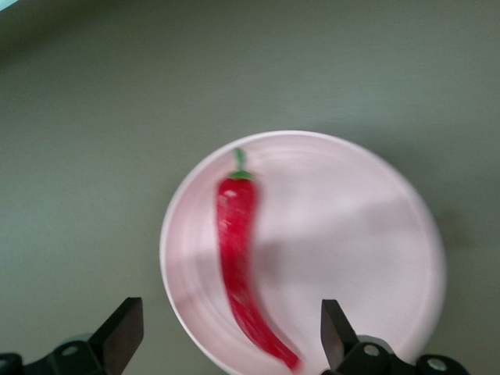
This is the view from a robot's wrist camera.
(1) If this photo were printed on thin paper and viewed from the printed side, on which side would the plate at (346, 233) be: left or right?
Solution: Right.
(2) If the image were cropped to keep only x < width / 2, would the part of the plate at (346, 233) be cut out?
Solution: Yes.
